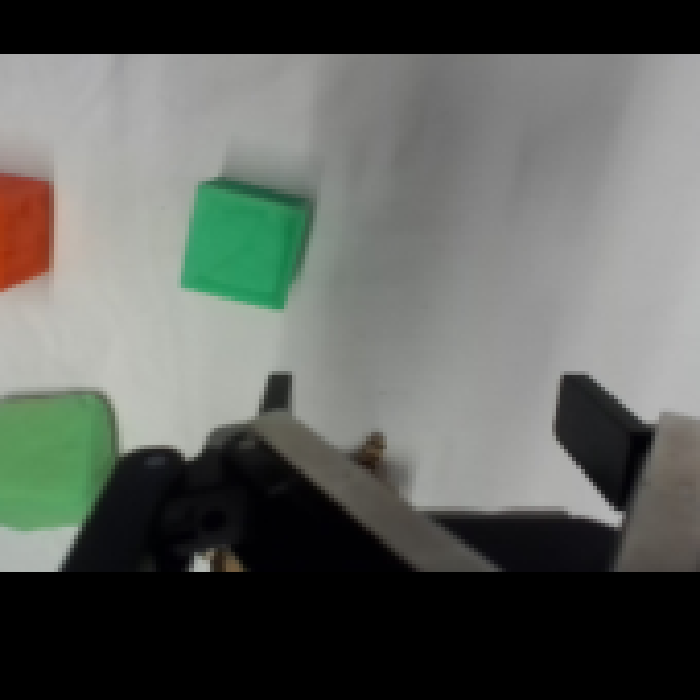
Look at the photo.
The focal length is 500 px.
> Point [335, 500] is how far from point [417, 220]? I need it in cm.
23.8 cm
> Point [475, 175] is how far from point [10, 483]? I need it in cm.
33.2 cm
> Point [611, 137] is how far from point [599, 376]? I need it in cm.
14.8 cm
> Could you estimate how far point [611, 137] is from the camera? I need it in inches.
11.2 in
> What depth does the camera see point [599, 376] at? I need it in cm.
33.4 cm
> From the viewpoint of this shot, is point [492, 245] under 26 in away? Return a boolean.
true
